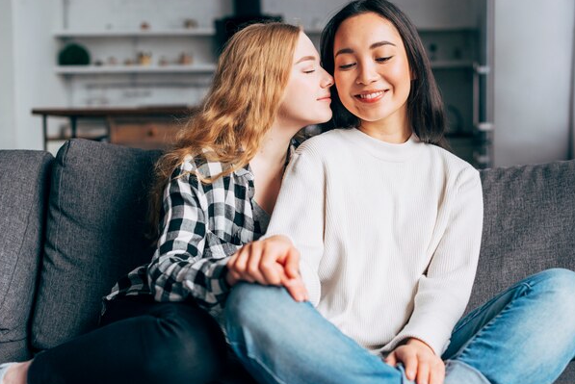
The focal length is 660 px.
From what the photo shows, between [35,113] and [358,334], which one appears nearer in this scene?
[358,334]

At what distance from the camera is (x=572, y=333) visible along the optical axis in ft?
3.88

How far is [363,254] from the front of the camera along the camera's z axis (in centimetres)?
138

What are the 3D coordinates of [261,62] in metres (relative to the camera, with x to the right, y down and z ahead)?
(-0.06, -0.30, 1.51)

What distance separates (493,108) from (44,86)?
375 centimetres

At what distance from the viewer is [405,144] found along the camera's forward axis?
4.92 ft

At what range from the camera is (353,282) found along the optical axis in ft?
4.41

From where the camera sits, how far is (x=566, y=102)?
346cm

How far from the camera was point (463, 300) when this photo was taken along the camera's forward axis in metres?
1.32

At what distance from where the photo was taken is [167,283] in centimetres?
121

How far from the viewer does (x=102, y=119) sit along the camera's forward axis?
6.17 metres

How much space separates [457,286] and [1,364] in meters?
0.92

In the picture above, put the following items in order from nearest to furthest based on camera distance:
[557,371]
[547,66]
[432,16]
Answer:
1. [557,371]
2. [547,66]
3. [432,16]

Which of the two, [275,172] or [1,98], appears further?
[1,98]

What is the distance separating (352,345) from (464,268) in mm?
409

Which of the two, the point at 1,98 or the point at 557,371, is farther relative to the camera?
the point at 1,98

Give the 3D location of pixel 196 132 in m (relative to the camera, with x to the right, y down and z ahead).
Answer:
(-0.21, -0.14, 1.51)

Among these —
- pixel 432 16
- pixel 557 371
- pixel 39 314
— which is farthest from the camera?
pixel 432 16

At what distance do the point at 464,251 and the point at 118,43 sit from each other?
5350mm

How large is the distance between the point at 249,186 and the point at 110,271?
377 mm

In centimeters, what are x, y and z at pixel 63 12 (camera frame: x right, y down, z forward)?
(-206, -165, 610)

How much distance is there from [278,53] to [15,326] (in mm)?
855

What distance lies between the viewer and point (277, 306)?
3.43ft
